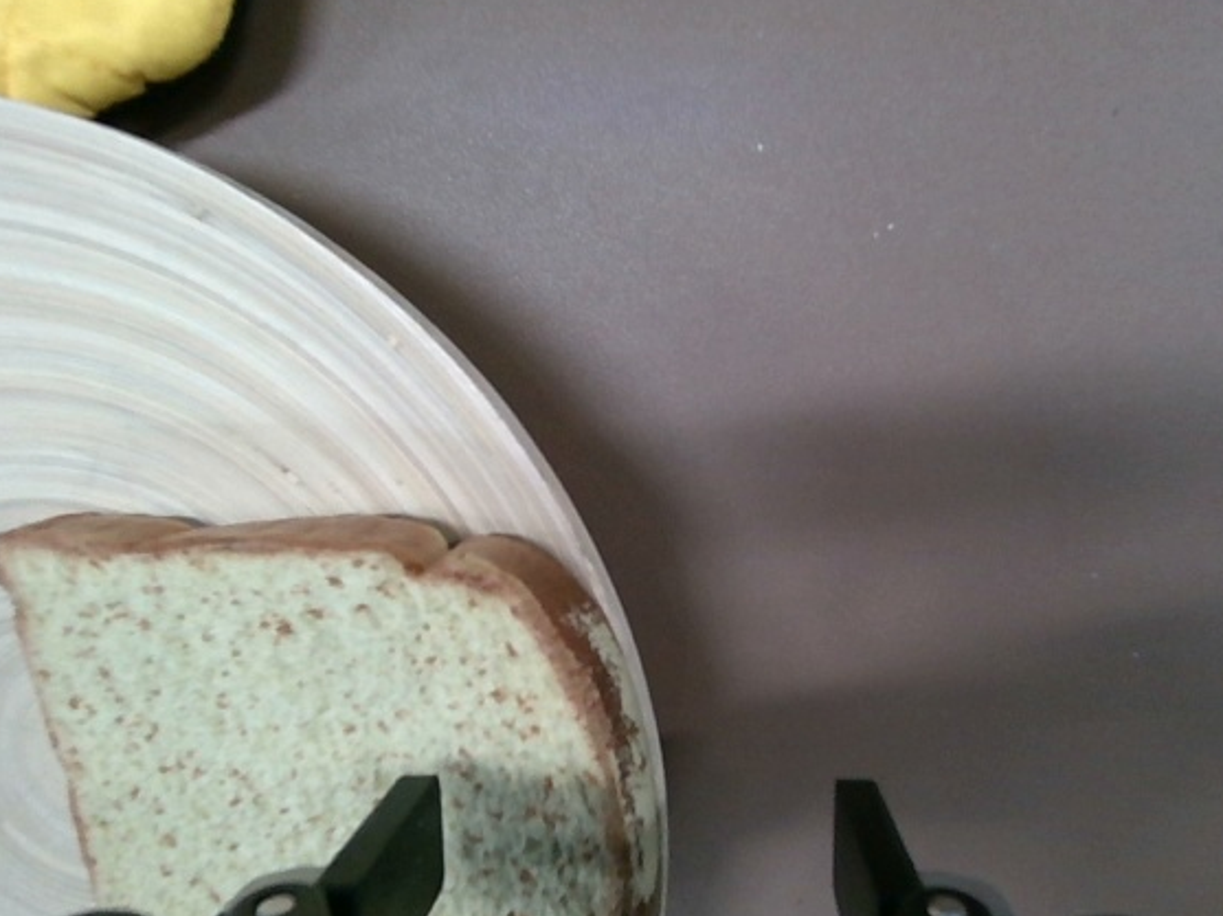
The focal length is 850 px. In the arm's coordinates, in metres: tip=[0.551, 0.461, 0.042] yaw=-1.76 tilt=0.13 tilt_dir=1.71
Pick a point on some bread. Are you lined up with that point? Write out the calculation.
Bread: pixel (279, 741)
Where the gripper would land: (643, 811)
Offset right in the picture ≈ -0.074 m
Offset up in the picture ≈ 0.011 m
Picture right, in the arm's axes = (cos(yaw), sin(yaw)) = (cos(-1.76), sin(-1.76)) = (-0.188, -0.982)
Picture up, in the arm's axes = (-sin(yaw), cos(yaw)) = (0.982, -0.188)
Move = offset right × picture right + offset up × picture up = -0.074 × (-0.188, -0.982) + 0.011 × (0.982, -0.188) = (0.025, 0.071) m
New position = tip + move = (0.551, 0.461) + (0.025, 0.071) = (0.576, 0.532) m
Length of the move = √(0.025² + 0.071²) = 0.075 m
Lined up (within 0.02 m)? 0.075 ≥ 0.02, so no
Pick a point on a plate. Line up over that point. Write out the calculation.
Plate: pixel (214, 392)
Where the gripper would land: (643, 811)
Offset right in the picture ≈ -0.094 m
Offset up in the picture ≈ 0.081 m
Picture right, in the arm's axes = (cos(yaw), sin(yaw)) = (cos(-1.76), sin(-1.76)) = (-0.188, -0.982)
Picture up, in the arm's axes = (-sin(yaw), cos(yaw)) = (0.982, -0.188)
Move = offset right × picture right + offset up × picture up = -0.094 × (-0.188, -0.982) + 0.081 × (0.982, -0.188) = (0.097, 0.077) m
New position = tip + move = (0.551, 0.461) + (0.097, 0.077) = (0.648, 0.538) m
Length of the move = √(0.097² + 0.077²) = 0.124 m
Lined up already (within 0.02 m)? 0.124 ≥ 0.02, so no
